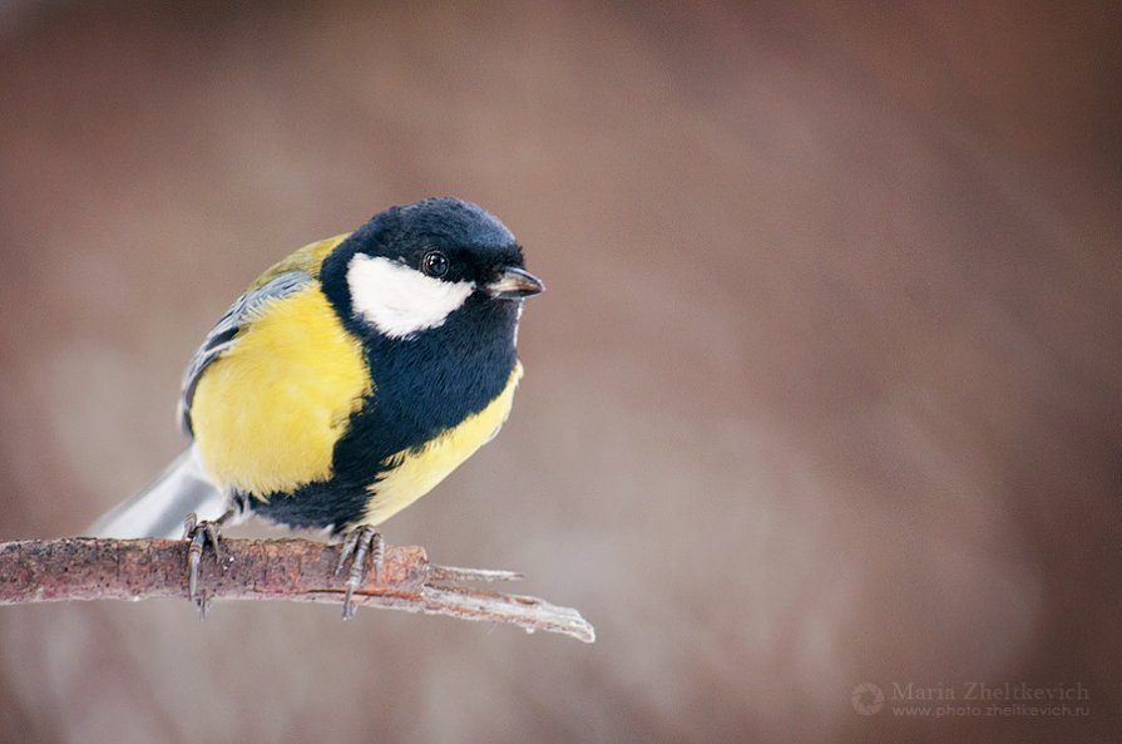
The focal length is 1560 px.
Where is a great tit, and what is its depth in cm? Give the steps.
Pixel: (347, 383)
Edge pixels: (95, 533), (517, 244)
Span in the image = sqrt((517 - 95)**2 + (533 - 244)**2) = 511 px
True span ~ 10.7 cm
Distance = focal length * true span / span in the image = 1560 * 10.7 / 511 = 32.7 cm
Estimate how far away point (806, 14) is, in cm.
47.5
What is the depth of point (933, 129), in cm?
46.9
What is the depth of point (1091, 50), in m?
0.461
